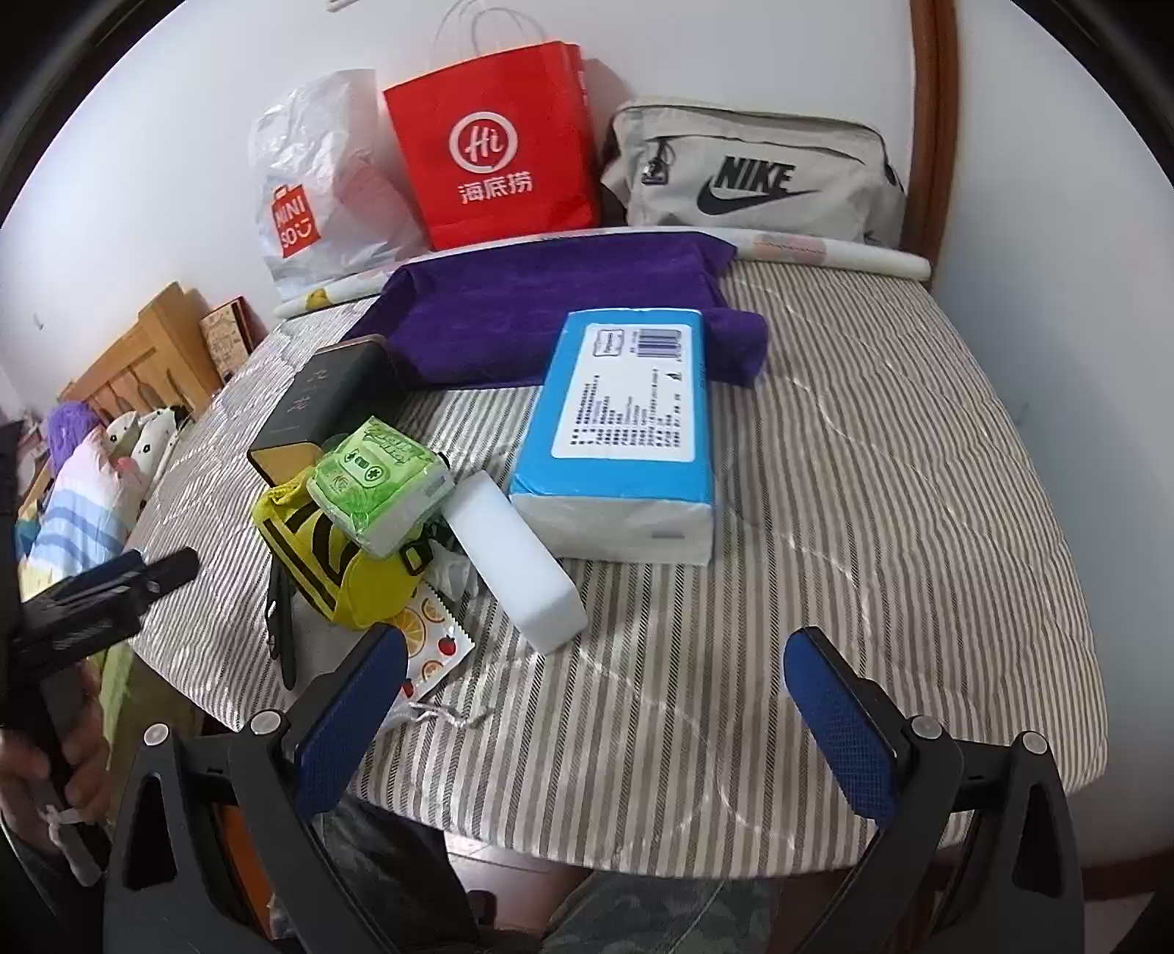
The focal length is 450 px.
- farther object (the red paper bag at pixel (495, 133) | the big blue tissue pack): The red paper bag.
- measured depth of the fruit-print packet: 208 millimetres.
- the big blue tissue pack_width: 86 millimetres.
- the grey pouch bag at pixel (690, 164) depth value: 396 millimetres.
